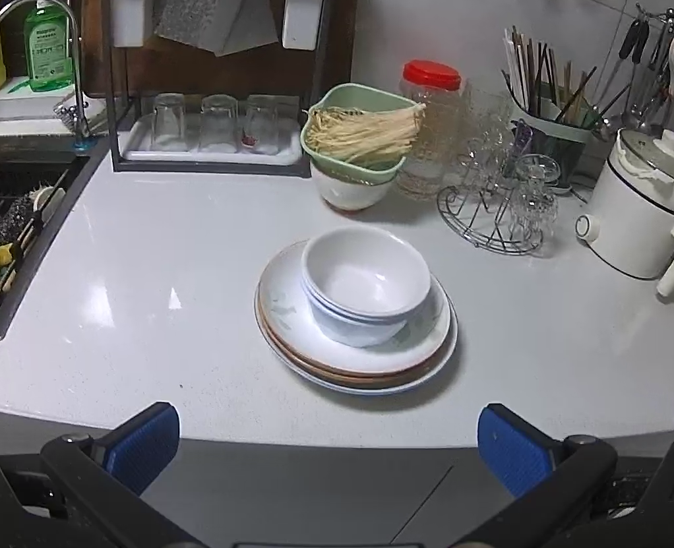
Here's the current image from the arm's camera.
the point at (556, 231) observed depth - 735 millimeters
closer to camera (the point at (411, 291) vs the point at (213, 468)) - The point at (213, 468)
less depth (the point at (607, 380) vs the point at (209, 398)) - The point at (209, 398)
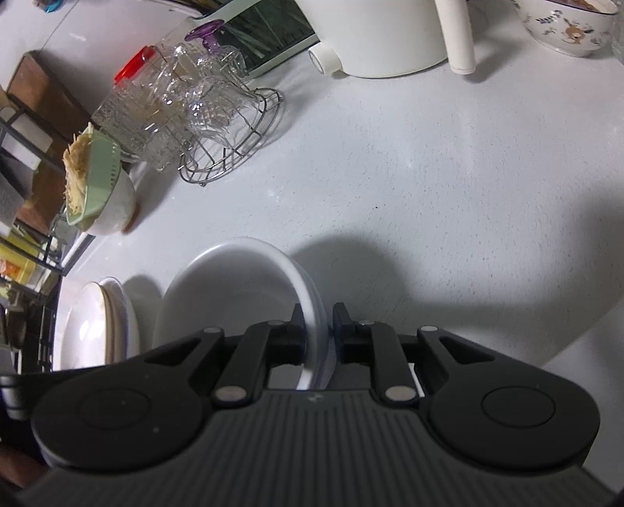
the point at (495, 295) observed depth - 144 millimeters
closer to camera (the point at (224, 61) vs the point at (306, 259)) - The point at (306, 259)
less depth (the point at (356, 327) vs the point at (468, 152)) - The point at (356, 327)
